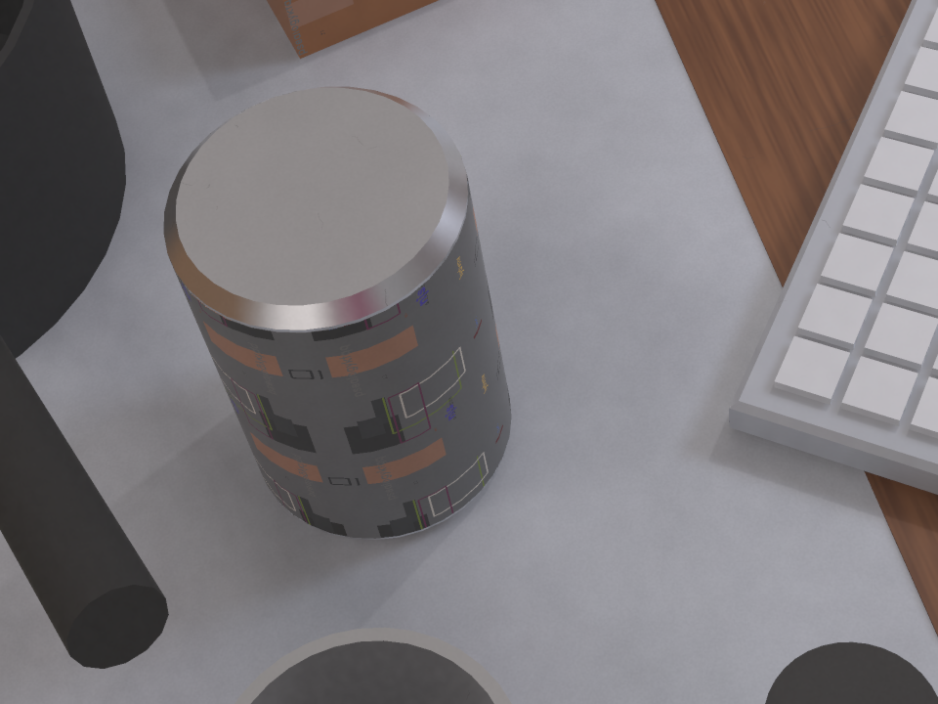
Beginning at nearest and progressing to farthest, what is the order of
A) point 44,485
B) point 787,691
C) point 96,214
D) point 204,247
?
point 787,691 → point 44,485 → point 204,247 → point 96,214

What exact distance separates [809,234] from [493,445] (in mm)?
113

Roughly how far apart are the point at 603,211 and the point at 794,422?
10.2 centimetres

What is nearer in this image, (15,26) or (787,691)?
(787,691)

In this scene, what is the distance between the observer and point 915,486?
48.9cm

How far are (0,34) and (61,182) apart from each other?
0.385 feet

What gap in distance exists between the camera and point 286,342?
16.54 inches

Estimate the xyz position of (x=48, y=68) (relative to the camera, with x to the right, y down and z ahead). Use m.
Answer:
(-0.119, -0.080, 0.515)

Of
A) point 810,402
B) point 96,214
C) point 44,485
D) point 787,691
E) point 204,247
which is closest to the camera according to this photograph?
point 787,691

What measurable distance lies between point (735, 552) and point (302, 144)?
0.525ft

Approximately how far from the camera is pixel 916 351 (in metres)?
0.495

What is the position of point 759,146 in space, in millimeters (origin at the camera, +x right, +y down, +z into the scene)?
(90, -64, 564)

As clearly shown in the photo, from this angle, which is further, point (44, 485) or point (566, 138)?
point (566, 138)

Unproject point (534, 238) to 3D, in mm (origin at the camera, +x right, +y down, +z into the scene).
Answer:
(20, -35, 555)

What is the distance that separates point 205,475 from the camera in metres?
0.522

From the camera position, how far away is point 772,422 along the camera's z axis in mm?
495

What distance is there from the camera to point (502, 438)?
50.4cm

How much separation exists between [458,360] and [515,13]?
0.195 meters

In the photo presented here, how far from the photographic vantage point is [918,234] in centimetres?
51.7

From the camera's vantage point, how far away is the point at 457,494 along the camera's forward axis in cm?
49.4

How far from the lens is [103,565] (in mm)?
367

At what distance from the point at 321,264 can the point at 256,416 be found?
58 millimetres

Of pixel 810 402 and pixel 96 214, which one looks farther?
pixel 96 214
